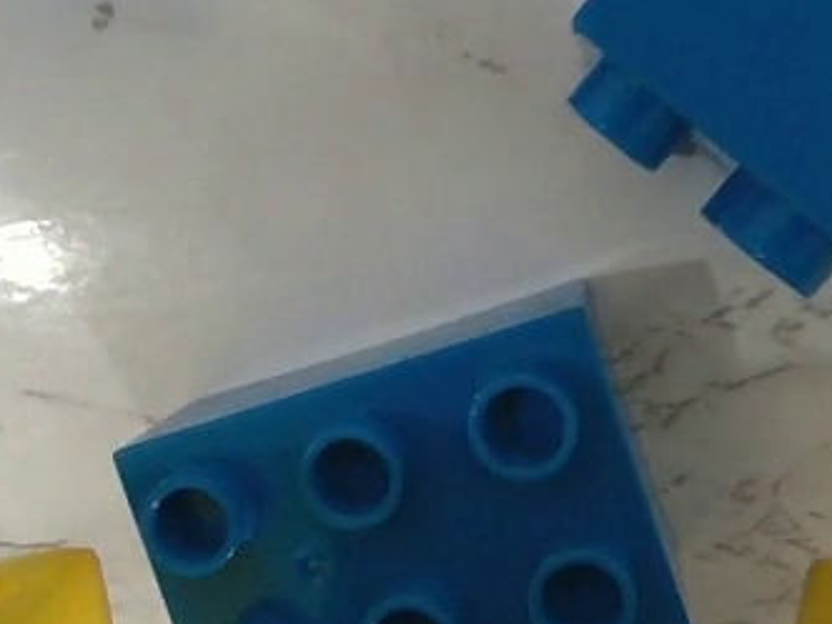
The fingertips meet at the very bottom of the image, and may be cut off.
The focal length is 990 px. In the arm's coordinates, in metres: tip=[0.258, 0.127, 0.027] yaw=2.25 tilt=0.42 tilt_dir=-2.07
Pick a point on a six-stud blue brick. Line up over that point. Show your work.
Six-stud blue brick: at (412, 557)
Spot straight below the gripper: (454, 606)
Offset right in the image ≈ -0.003 m
Offset up in the image ≈ 0.006 m
Image right, in the arm's axes = (cos(yaw), sin(yaw)) = (cos(2.25), sin(2.25)) = (-0.628, 0.778)
Image up, in the arm's axes = (-sin(yaw), cos(yaw)) = (-0.778, -0.628)
Move = offset right × image right + offset up × image up = -0.003 × (-0.628, 0.778) + 0.006 × (-0.778, -0.628) = (-0.003, -0.006) m
Target = tip + move = (0.258, 0.127) + (-0.003, -0.006) = (0.255, 0.121) m
Distance to move = √((-0.003)² + (-0.006)²) = 0.007 m
Already lined up (within 0.02 m)? 0.007 < 0.02, so yes
